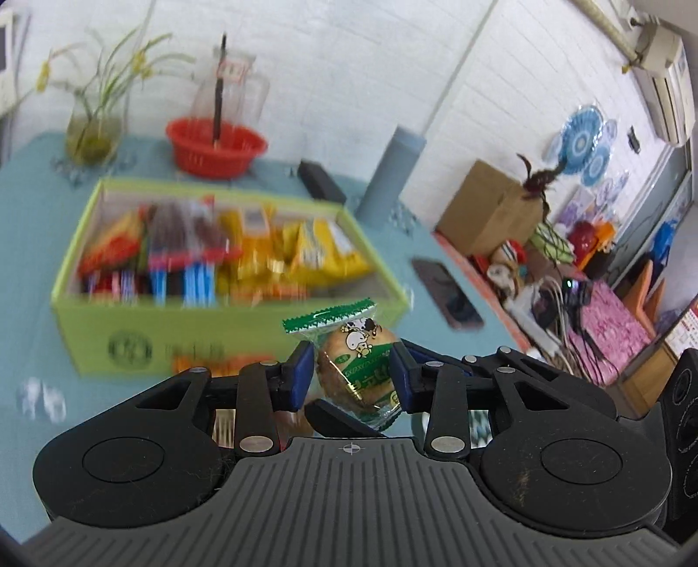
The estimated distance from the surface at column 512, row 246 to the surface at column 420, row 208 is 0.309 m.
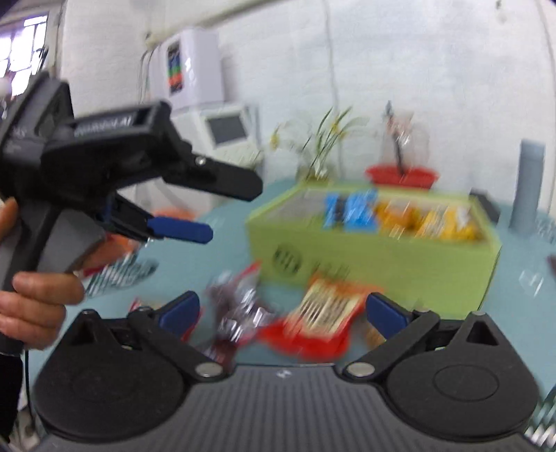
The estimated distance from the surface at column 403, row 352 to the surface at column 224, row 64 is 1.051 m.
